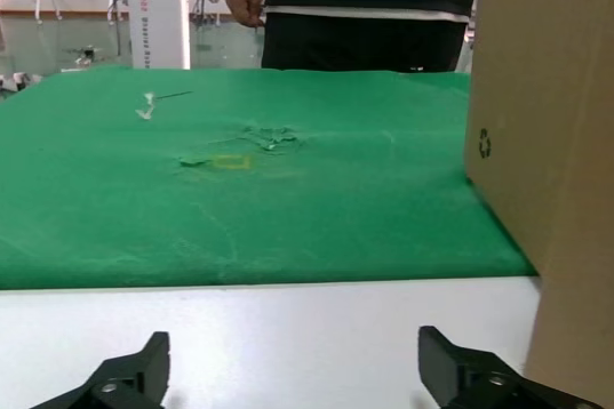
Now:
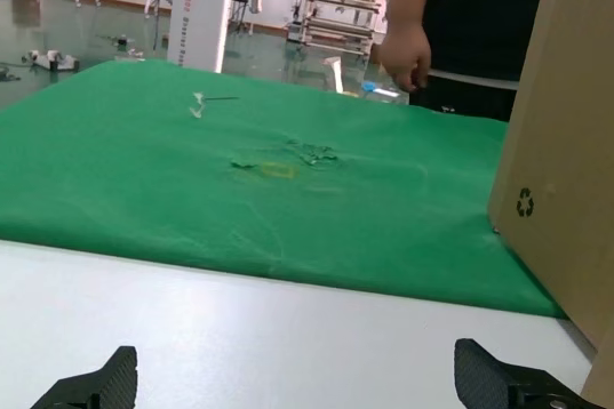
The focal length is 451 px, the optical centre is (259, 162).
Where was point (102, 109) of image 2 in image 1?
[42, 126]
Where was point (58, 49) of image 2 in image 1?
[24, 70]
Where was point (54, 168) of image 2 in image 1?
out of view
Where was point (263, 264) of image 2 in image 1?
[212, 271]
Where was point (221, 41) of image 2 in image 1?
[184, 36]
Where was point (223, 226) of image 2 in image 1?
[168, 235]
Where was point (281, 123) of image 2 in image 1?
[238, 111]
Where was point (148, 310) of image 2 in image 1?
[78, 347]
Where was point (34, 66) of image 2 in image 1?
[2, 91]
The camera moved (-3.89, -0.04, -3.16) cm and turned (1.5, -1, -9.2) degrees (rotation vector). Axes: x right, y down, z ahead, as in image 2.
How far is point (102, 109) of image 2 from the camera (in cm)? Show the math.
In image 1: (42, 126)
Lens distortion: small
Corrected for the turn = (42, 126) rotated by (-1.5, 1, 9.2) degrees = (60, 105)
Parallax in x = 60 - 102 = -42 px
Pixels from centre = 60 - 259 = -199 px
Depth = (focal length × move right - pixels from centre × move ahead) / parallax = (451 × (-3.89) - (-199) × (-3.16)) / (-42) = (-1754.39 - 628.84) / (-42) = -2383.23 / (-42) = 56.7 cm
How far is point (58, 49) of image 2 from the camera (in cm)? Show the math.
In image 1: (24, 70)
Lens distortion: small
Corrected for the turn = (24, 70) rotated by (-1.5, 1, 9.2) degrees = (52, 48)
Parallax in x = 52 - 58 = -6 px, too small to triangulate
Depth ≈ 399.8 cm
